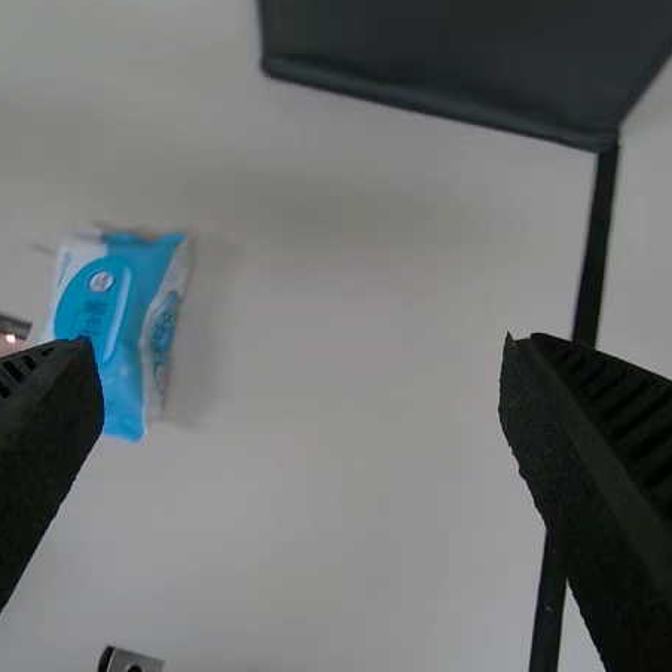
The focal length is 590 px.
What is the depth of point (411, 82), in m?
0.47
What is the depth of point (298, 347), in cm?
42.3
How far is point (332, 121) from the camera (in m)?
0.48
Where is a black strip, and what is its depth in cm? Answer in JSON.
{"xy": [552, 593], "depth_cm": 37.5}
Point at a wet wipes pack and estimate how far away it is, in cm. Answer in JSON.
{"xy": [119, 292], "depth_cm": 37.1}
